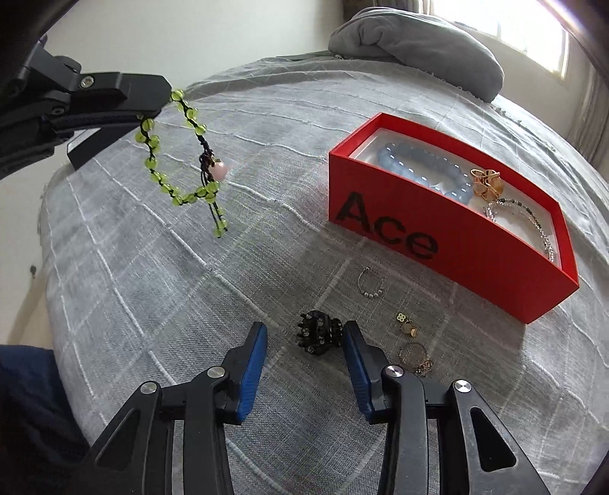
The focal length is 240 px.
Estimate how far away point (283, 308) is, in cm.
13.5
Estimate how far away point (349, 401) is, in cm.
10.5
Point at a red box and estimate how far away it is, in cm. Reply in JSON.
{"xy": [438, 244], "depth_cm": 12.4}
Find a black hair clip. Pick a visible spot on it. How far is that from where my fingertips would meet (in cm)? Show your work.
Where the fingertips would meet: at (307, 332), depth ≈ 12.9 cm
Black hair clip: at (318, 331), depth ≈ 11.9 cm
Ahead = object depth − fingertip depth = 11.9 − 12.9 = -1.0 cm
Right of the fingertips ≈ 0.5 cm
Down from the fingertips ≈ -0.4 cm
Distance = √(ahead² + right² + down²) = √((-1.0)² + 0.5² + (-0.4)²) = 1.2 cm
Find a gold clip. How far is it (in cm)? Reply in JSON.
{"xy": [487, 183], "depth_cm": 11.9}
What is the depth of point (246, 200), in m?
0.18
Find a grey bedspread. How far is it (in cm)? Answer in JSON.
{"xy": [190, 286], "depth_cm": 14.6}
